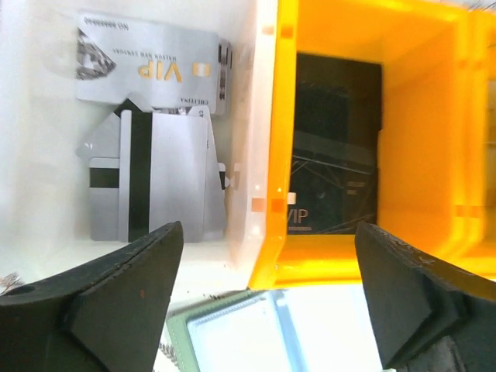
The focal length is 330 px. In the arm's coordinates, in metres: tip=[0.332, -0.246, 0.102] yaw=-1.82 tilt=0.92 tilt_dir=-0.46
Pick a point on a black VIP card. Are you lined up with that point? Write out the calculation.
Black VIP card: at (339, 83)
Spot straight below the gripper: (262, 227)
Gap right in the image ≈ 0.074 m
Gap up in the image ≈ 0.101 m
Image right, in the arm's axes = (cos(yaw), sin(yaw)) = (cos(-1.82), sin(-1.82)) = (-0.247, -0.969)
Image up, in the arm's axes = (-sin(yaw), cos(yaw)) = (0.969, -0.247)
Move = gap right · image right + gap up · image up = 0.074 · (-0.247, -0.969) + 0.101 · (0.969, -0.247) = (0.080, -0.097) m
New position = tip + move = (0.332, -0.246) + (0.080, -0.097) = (0.412, -0.343) m
Length of the move = √(0.080² + (-0.097)²) = 0.126 m
Lined up (within 0.02 m)? 0.126 ≥ 0.02, so no
